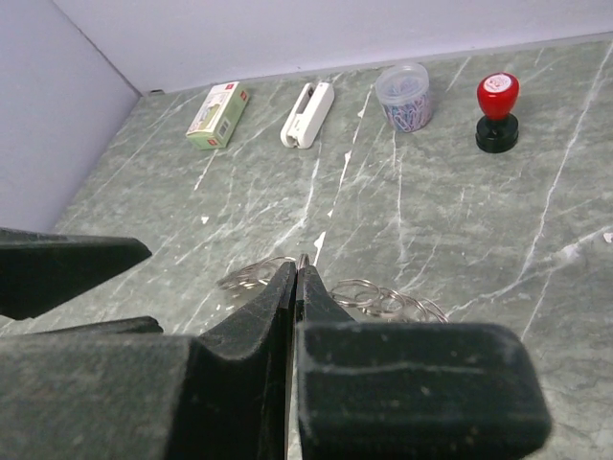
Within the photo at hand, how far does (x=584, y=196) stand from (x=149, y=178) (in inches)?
22.76

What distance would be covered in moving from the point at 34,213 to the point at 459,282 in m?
0.68

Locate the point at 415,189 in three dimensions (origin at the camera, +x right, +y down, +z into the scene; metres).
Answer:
(0.110, -0.041, 0.407)

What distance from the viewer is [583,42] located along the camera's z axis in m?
0.42

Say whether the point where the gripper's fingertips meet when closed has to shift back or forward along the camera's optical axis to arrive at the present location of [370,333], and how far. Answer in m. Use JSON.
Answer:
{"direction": "back", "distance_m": 0.116}

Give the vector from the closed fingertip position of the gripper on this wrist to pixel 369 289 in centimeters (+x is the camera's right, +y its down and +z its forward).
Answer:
(5.7, 4.4, 21.8)

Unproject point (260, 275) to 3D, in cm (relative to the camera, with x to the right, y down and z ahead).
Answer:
(-6.0, 5.4, 42.4)

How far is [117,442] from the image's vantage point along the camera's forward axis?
0.094 feet

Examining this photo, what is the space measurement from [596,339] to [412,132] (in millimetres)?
277

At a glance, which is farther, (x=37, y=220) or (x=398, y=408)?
(x=37, y=220)

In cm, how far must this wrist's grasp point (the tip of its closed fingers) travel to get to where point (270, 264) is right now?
28.1

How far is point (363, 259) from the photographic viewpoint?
15.23 inches

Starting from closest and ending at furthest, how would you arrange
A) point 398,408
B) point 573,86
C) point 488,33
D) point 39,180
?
point 398,408 < point 573,86 < point 488,33 < point 39,180

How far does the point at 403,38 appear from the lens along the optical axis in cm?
52.4

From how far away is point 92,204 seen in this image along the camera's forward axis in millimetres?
630

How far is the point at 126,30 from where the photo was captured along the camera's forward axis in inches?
25.76

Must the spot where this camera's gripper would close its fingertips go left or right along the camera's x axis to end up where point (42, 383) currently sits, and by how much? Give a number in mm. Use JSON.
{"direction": "left", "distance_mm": 19}

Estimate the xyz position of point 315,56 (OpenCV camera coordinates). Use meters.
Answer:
(0.003, -0.271, 0.594)

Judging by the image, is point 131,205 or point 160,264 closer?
point 160,264

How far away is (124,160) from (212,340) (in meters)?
0.68

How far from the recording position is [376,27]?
522 millimetres

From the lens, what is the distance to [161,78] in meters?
0.74

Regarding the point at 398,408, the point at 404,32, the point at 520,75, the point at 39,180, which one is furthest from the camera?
the point at 39,180

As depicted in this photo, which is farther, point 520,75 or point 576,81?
point 520,75

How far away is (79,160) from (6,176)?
124mm

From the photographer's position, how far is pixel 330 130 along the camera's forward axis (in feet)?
1.66
